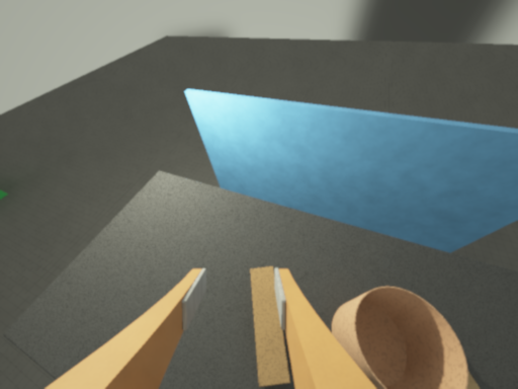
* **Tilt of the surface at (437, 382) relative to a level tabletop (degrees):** 90
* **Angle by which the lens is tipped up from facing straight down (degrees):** 37
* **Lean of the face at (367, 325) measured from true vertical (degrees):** 90
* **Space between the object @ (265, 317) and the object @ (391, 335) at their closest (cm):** 9.2
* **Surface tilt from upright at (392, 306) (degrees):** 0
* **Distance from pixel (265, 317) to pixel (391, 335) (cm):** 23.8
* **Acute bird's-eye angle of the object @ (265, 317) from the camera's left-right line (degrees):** 84
